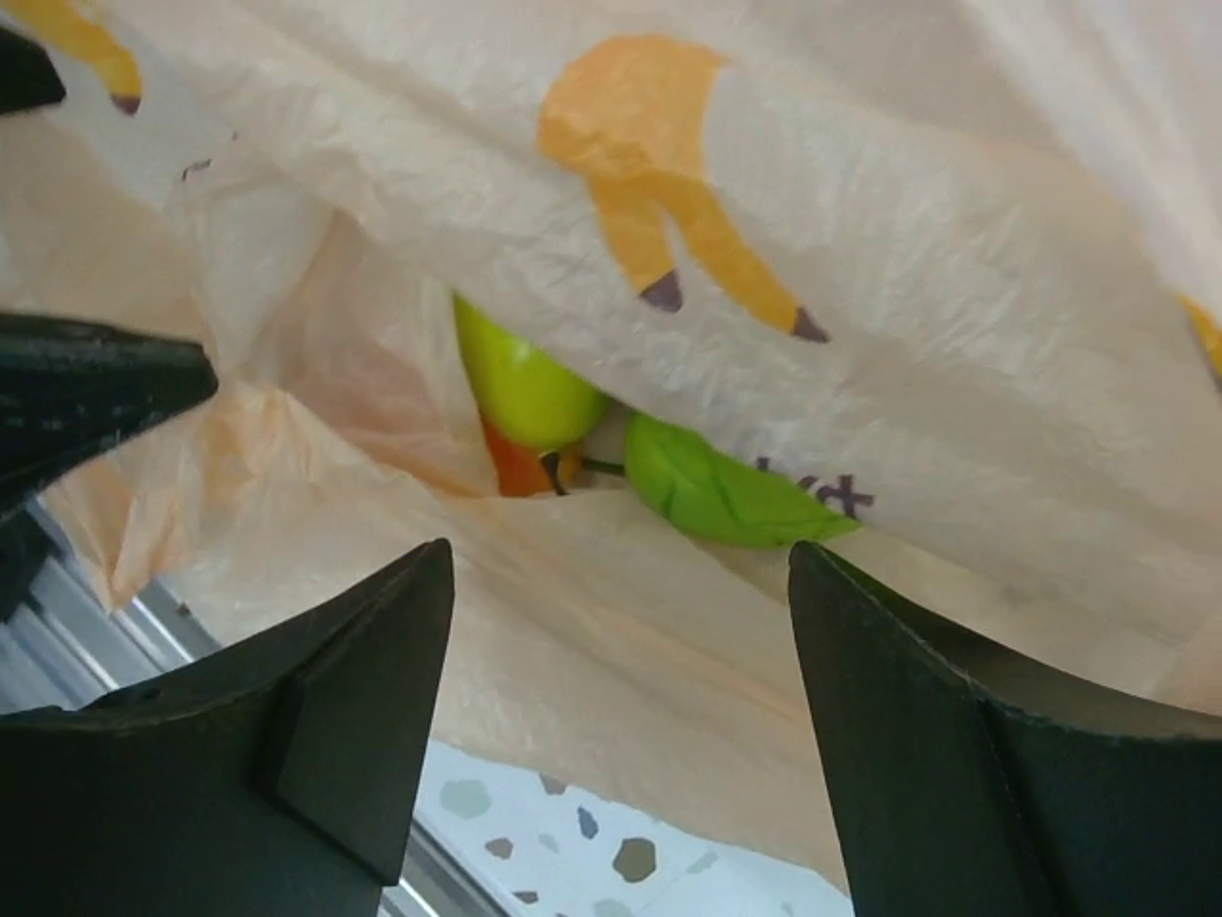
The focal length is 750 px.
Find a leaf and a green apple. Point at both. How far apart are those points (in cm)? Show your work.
Leaf: at (726, 488), depth ~ 16.7 cm
Green apple: at (526, 383), depth ~ 17.9 cm
Gap across the image ~ 5.2 cm
Depth gap = 17.9 - 16.7 = 1.2 cm
Straight-line distance = sqrt(gap across the image**2 + depth gap**2) = sqrt(5.2**2 + 1.2**2) = 5.3 cm
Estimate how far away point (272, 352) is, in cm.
20.0
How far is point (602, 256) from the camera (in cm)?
10.1
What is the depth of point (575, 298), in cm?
10.5
